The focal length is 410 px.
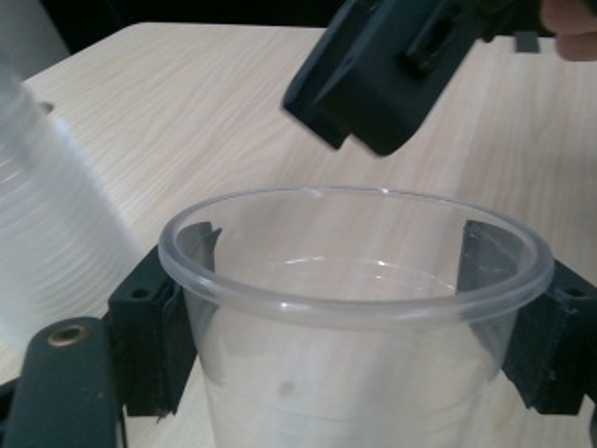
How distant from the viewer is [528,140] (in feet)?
0.899

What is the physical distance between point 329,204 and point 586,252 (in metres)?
0.159

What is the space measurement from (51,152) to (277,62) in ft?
1.014

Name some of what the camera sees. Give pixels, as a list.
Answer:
- clear cup (351, 280)

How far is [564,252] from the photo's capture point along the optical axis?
204 mm

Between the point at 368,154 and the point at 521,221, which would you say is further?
the point at 368,154

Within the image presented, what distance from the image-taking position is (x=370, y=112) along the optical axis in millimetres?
93

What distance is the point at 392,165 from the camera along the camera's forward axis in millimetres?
272

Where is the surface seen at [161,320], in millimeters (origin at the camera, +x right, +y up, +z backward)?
(-23, -16, -68)

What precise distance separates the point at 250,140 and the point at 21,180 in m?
0.190

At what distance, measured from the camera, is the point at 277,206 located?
117mm

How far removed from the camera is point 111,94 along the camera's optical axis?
1.349ft

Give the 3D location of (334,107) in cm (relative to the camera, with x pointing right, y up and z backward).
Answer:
(0.8, 2.7, -9.3)

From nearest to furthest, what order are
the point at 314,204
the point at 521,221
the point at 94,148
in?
the point at 314,204 < the point at 521,221 < the point at 94,148

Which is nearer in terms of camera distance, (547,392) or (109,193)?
(547,392)

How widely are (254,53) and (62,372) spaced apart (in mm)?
438

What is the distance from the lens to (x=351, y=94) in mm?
91

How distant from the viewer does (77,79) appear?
1.477ft
